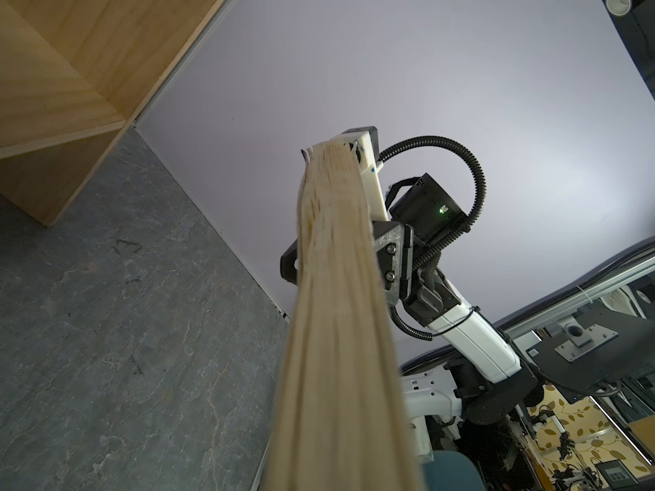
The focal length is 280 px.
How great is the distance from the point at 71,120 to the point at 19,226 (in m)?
0.218

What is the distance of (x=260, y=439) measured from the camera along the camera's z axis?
494 millimetres

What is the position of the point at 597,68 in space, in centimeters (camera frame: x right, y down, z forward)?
(55.5, -34.2, 57.0)

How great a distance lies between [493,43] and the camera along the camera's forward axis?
1.916 feet

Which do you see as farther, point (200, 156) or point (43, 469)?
point (200, 156)

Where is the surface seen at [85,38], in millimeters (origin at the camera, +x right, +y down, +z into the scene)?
(-260, -208, 291)

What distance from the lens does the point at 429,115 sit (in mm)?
636

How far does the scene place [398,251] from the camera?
0.755 feet

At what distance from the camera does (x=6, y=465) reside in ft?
0.859

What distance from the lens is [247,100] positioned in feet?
2.221

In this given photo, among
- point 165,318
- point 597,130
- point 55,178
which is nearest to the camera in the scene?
point 55,178

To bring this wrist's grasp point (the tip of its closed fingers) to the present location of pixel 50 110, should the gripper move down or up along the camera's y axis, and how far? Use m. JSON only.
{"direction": "up", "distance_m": 0.166}

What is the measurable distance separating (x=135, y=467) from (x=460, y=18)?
90.2 centimetres

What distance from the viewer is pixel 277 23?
62.3cm

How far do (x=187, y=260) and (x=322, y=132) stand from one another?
41.2 centimetres

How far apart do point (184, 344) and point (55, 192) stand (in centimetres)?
27.7

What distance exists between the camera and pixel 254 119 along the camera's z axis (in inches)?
27.03

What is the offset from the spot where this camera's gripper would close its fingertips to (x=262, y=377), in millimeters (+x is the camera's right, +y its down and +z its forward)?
(-134, 206, 479)

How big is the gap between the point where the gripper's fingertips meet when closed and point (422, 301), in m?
0.262

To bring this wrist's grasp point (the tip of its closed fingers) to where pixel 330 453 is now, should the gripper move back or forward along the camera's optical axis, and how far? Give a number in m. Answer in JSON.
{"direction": "back", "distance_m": 0.035}

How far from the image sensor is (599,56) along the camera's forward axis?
0.564 m

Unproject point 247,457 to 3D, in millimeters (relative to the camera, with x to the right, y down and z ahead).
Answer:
(-132, 327, 457)

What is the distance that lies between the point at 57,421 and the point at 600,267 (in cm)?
102.1

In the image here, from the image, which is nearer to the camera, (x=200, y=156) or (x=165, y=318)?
(x=165, y=318)

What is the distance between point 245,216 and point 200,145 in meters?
0.208

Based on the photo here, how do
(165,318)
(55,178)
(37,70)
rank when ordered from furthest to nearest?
(165,318)
(55,178)
(37,70)

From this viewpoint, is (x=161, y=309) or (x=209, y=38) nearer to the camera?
(x=161, y=309)
